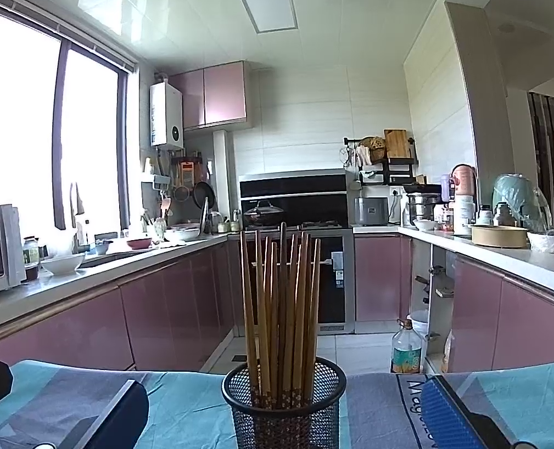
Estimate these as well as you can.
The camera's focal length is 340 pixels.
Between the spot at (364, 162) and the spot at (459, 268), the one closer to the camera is the spot at (459, 268).
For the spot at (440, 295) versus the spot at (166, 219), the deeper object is the spot at (166, 219).
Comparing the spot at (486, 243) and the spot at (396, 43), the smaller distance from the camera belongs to the spot at (486, 243).
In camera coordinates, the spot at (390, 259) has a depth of 2.24 m.
